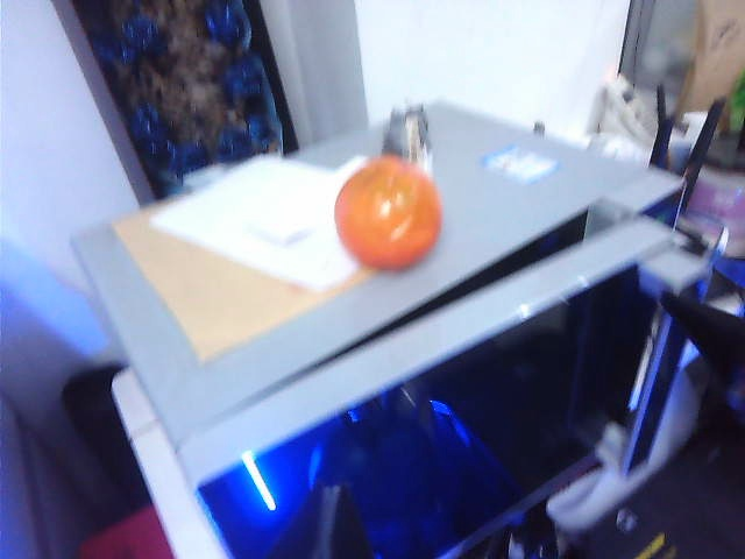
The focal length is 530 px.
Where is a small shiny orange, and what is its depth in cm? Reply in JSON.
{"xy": [389, 210], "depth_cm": 34.4}
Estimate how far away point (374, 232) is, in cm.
34.7
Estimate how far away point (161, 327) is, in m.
0.360
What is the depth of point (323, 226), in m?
0.441
